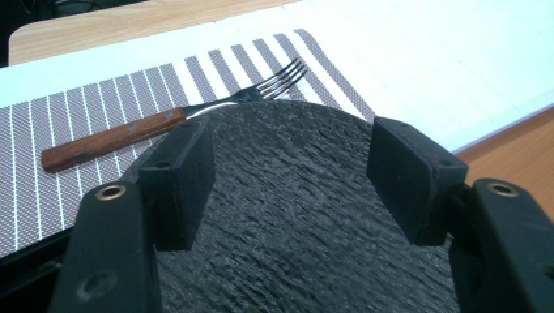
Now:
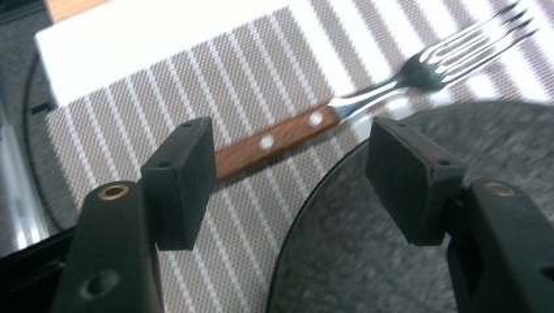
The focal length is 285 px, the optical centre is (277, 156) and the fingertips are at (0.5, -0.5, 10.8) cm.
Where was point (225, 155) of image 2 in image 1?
[99, 136]
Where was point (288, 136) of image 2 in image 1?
[148, 124]
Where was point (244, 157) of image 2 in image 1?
[113, 136]
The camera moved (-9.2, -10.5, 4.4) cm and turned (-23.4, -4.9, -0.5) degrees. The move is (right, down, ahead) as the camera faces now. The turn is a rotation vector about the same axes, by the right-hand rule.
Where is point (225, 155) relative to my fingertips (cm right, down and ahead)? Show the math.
Match in image 1: (99, 136)
Lens distortion: small
With the camera's turn undone = (99, 136) rotated by (23.4, 4.9, 0.5) degrees = (113, 11)
Shift in y = 11 - 155 = -144 px
Pixels from centre = 11 - 156 = -145 px
Depth = (focal length * move down - pixels from centre * move ahead) / shift = (285 * (-10.5) - (-145) * 4.4) / (-144) = (-2992.5 - (-638)) / (-144) = -2354.5 / (-144) = 16.4 cm
Right of the camera = (x - centre x) * depth / focal length = (225 - 277) * 16.4 / 285 = -3.0 cm
Down from the camera = (y - centre y) * depth / focal length = (155 - 156) * 16.4 / 285 = -0.1 cm
From the fingertips = (right, down, depth) - fingertips = (-3.0, -0.1, 16.4) - (0.5, -0.5, 10.8) = (-3.5, 0.4, 5.6) cm
Between the fingers? no
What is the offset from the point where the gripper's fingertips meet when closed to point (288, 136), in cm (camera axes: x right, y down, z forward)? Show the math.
Match in image 1: (148, 124)
Lens distortion: small
With the camera's turn undone = (148, 124) rotated by (23.4, 4.9, 0.5) degrees = (162, -5)
Shift in y = -5 - 136 = -141 px
Pixels from centre = -5 - 156 = -161 px
Depth = (focal length * move down - pixels from centre * move ahead) / shift = (285 * (-10.5) - (-161) * 4.4) / (-141) = (-2992.5 - (-708.4)) / (-141) = -2284.1 / (-141) = 16.2 cm
Right of the camera = (x - centre x) * depth / focal length = (288 - 277) * 16.2 / 285 = 0.6 cm
Down from the camera = (y - centre y) * depth / focal length = (136 - 156) * 16.2 / 285 = -1.1 cm
From the fingertips = (right, down, depth) - fingertips = (0.6, -1.1, 16.2) - (0.5, -0.5, 10.8) = (0.1, -0.6, 5.4) cm
Between the fingers? no
